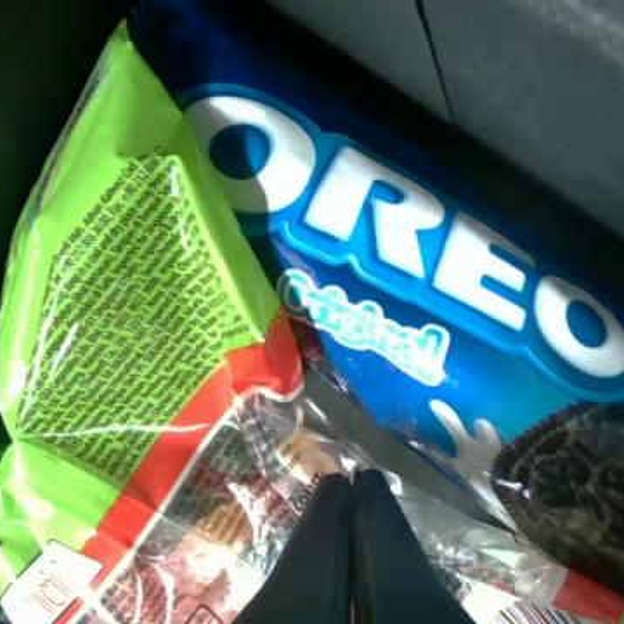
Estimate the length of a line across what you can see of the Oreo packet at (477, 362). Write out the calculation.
True size ≈ 3.8 cm
Opposite edges: (412, 444), (559, 260)
Size in the image = sqrt((559 - 412)^2 + (444 - 260)^2) = 236 px
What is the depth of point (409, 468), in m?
0.10
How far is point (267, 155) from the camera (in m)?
0.10
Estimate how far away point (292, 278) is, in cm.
9.4
